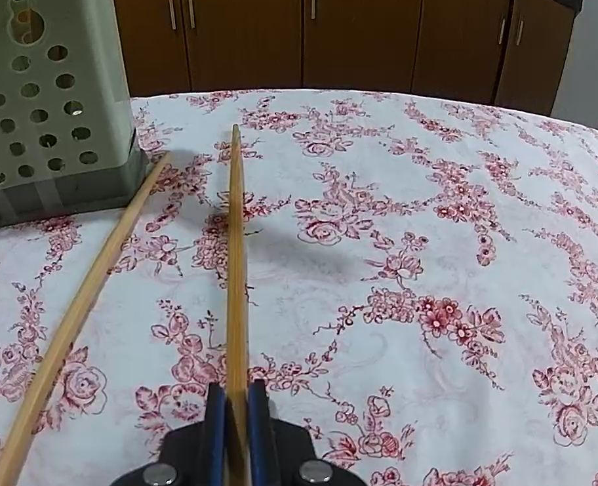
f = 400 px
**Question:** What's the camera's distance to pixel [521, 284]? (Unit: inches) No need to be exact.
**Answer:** ~7 in.

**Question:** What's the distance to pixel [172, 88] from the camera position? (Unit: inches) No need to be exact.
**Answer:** ~50 in.

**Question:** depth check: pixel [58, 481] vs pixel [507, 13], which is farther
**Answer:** Pixel [507, 13].

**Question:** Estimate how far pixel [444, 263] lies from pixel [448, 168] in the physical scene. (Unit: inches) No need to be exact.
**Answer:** ~4 in.

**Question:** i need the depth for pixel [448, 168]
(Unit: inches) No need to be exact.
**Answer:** ~10 in.

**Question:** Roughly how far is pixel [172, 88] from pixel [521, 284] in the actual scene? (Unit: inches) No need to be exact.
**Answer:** ~52 in.

